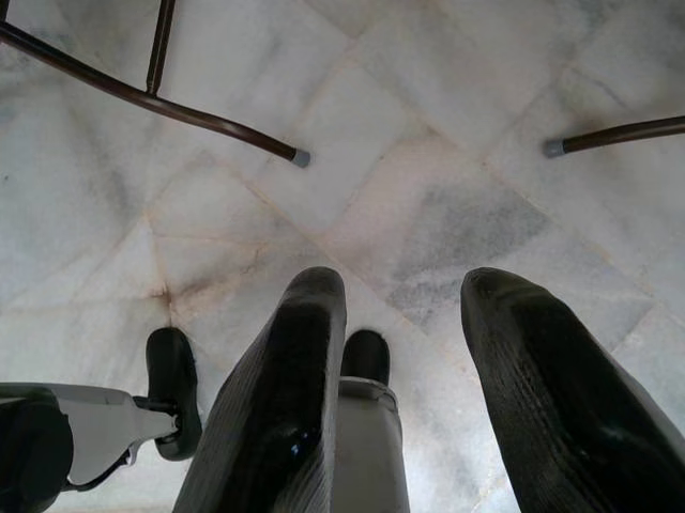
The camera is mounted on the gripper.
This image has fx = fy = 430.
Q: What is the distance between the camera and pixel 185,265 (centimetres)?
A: 68.8 centimetres.
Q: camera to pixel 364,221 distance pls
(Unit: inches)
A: 26.3 inches.
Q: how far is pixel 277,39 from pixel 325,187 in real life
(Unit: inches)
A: 10.6 inches.
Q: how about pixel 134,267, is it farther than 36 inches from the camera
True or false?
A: False.
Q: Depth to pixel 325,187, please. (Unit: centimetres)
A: 67.9 centimetres.
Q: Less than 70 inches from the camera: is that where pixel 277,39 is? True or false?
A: True.
